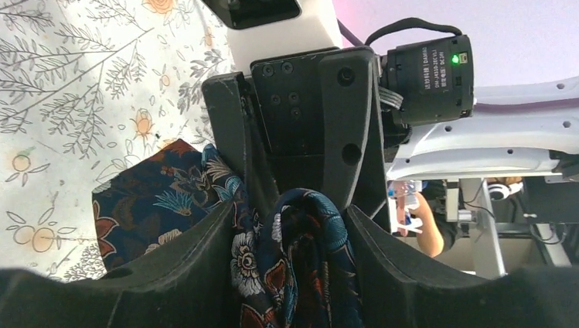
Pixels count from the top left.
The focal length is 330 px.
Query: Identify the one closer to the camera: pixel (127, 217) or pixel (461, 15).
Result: It's pixel (127, 217).
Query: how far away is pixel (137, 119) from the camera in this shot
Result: About 24.7 cm from the camera.
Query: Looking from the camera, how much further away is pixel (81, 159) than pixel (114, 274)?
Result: That's about 13.1 cm.
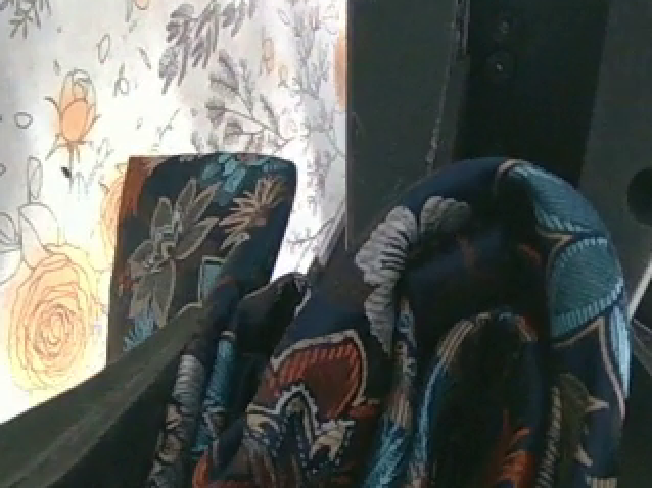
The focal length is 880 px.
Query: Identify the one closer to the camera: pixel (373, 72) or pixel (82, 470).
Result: It's pixel (82, 470).
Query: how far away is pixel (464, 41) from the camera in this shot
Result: About 15.6 cm from the camera.
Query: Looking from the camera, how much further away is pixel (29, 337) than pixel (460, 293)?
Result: That's about 11.8 cm.
